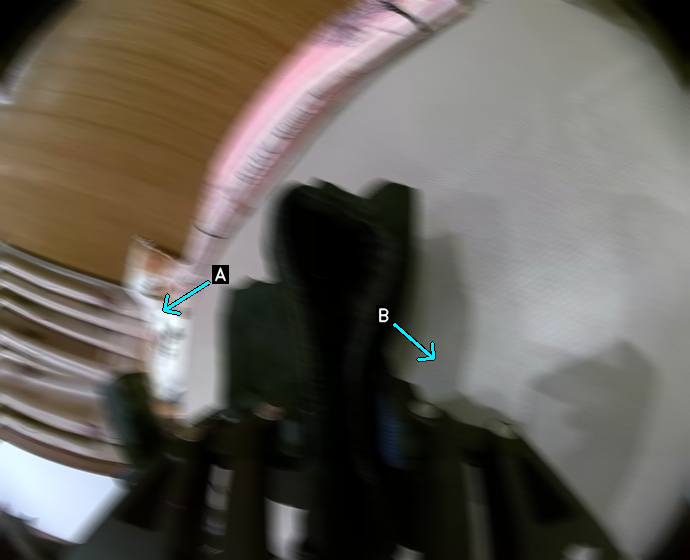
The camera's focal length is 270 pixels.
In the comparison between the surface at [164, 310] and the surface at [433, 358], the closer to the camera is the surface at [433, 358].
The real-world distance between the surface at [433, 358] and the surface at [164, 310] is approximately 43.1 inches.
